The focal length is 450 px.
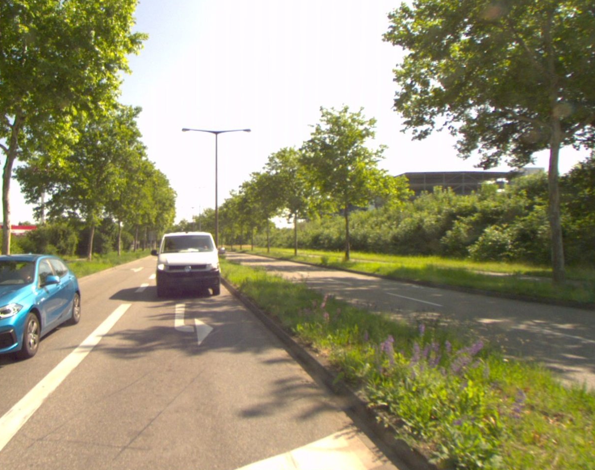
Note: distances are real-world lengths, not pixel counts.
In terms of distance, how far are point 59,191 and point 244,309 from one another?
22.8 m

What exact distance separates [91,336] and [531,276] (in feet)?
81.6

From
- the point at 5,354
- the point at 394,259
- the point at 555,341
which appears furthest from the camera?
the point at 394,259

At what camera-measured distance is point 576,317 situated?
13.4 metres

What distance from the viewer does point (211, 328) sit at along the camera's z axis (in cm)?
890

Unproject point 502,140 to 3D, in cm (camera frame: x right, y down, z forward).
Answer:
(933, -451, 2495)

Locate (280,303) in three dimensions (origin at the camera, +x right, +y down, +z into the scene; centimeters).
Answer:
(-50, 162, 1088)

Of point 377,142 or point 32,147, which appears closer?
point 32,147

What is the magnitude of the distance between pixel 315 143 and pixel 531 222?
16.0 metres

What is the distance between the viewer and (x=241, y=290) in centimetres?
1403

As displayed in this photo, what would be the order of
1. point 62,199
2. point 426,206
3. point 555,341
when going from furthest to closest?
1. point 426,206
2. point 62,199
3. point 555,341

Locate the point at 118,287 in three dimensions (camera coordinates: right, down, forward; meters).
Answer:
(-6.96, 2.03, 16.30)

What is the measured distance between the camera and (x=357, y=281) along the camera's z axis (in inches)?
927

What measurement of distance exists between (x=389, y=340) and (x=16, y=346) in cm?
529

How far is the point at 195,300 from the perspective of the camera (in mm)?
12429

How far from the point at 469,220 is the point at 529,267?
1284 centimetres

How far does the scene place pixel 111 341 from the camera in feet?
23.7

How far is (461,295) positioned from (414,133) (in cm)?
612

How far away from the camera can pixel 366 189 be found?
32.0 metres

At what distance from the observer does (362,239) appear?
2367 inches

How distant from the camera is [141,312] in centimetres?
1043

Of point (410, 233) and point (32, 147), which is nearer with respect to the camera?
point (32, 147)
